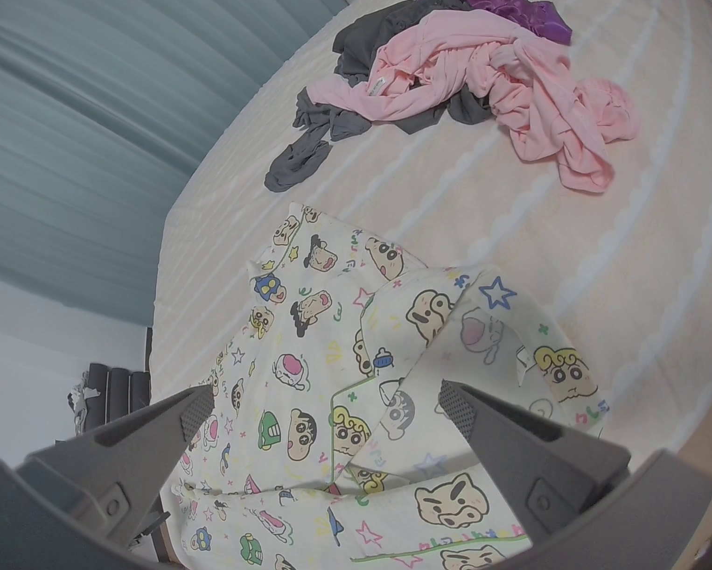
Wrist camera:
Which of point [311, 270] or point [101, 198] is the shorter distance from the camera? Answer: Point [311, 270]
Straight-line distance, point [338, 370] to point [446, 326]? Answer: Around 10.9 cm
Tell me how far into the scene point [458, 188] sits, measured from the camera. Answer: Around 22.6 cm
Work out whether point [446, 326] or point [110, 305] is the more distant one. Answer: Point [110, 305]
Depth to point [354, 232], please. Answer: Around 26.4 cm
